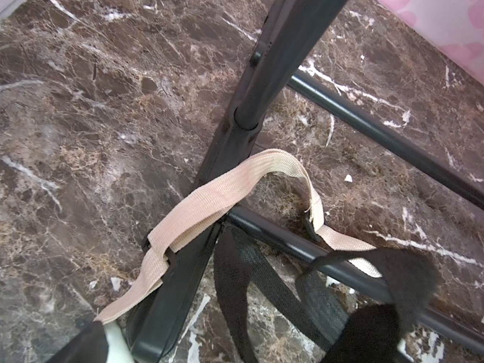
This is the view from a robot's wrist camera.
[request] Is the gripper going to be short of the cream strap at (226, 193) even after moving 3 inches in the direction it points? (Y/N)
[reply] Y.
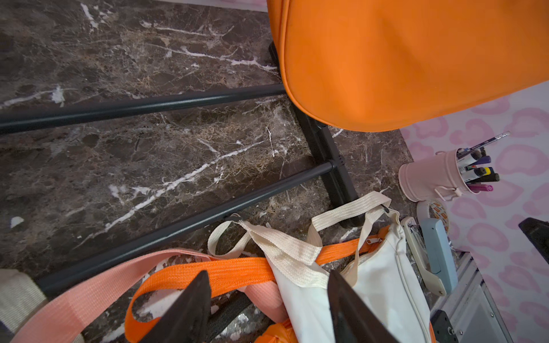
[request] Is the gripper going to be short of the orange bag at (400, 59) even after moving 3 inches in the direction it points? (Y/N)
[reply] Y.
